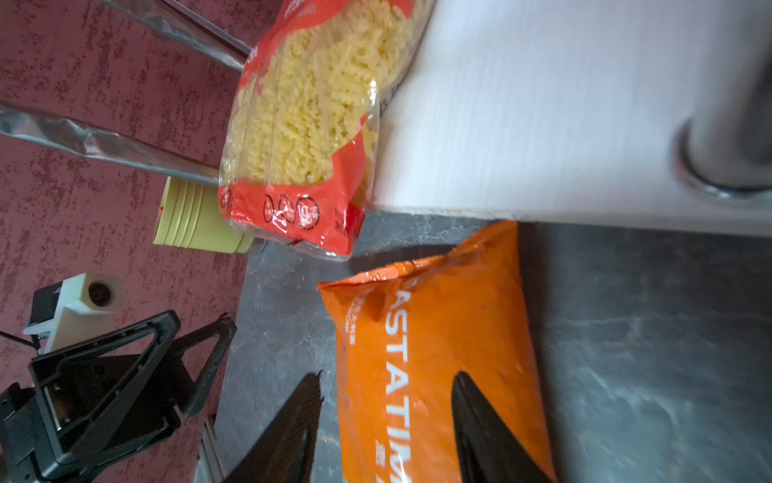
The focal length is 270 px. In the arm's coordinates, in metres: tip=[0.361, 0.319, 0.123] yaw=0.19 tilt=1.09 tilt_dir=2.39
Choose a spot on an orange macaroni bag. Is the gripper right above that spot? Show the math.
Orange macaroni bag: at (430, 317)
Going straight down, the gripper lands at: (481, 371)
Gap right in the picture ~ -0.024 m
Gap up in the picture ~ 0.026 m
Picture right, in the arm's axes = (cos(yaw), sin(yaw)) = (cos(0.19), sin(0.19)) = (0.982, 0.189)
Picture up, in the arm's axes = (-sin(yaw), cos(yaw)) = (-0.189, 0.982)
Move = gap right * picture right + gap up * picture up = -0.024 * (0.982, 0.189) + 0.026 * (-0.189, 0.982) = (-0.028, 0.021) m
Target = tip + move = (0.361, 0.319) + (-0.028, 0.021) = (0.333, 0.340) m
Distance to move = sqrt((-0.028)**2 + 0.021**2) = 0.035 m
Lined up (within 0.02 m)? 0.035 >= 0.02, so no
